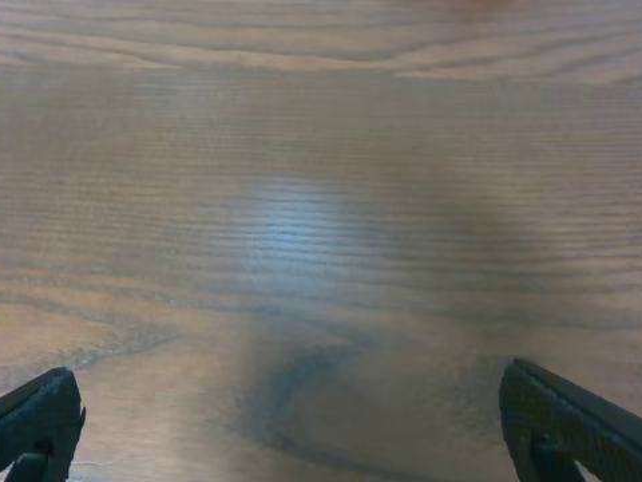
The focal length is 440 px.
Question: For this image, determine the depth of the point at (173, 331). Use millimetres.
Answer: 191

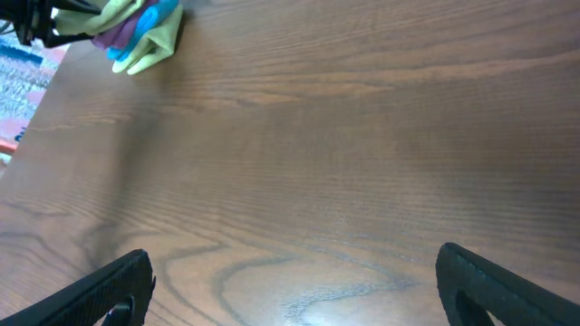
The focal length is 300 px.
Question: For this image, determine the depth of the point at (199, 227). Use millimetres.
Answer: 356

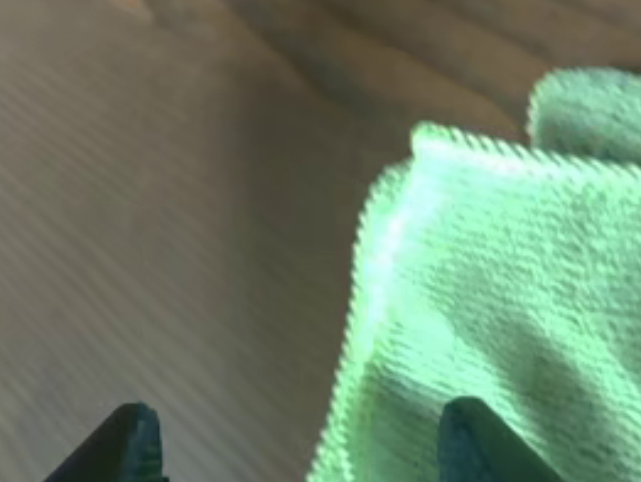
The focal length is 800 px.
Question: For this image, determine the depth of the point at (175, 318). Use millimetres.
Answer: 217

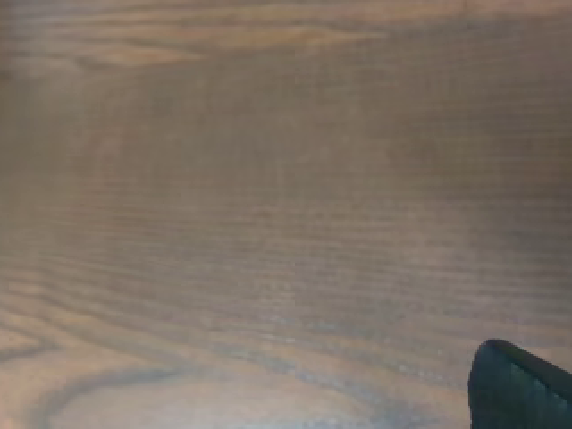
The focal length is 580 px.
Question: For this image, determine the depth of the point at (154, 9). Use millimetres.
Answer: 368

